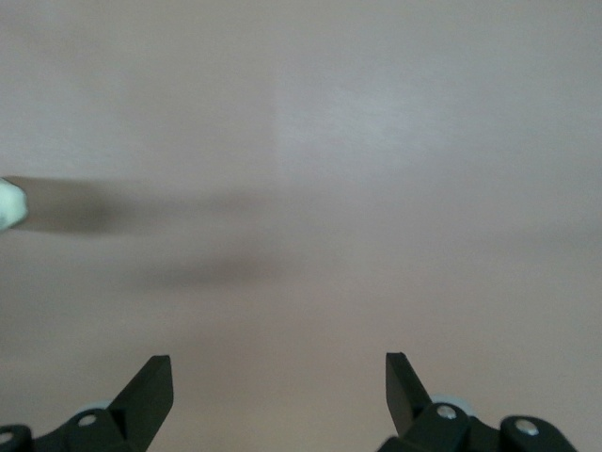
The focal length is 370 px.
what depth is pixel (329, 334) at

55.5 cm

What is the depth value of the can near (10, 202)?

48.9 cm

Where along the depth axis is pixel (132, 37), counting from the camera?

46.9 cm

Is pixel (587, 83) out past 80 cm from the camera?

No

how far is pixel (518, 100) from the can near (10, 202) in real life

70.3 cm

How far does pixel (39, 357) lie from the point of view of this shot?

55.6 cm

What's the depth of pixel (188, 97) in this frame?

48.5 cm

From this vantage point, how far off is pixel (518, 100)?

48.9 cm

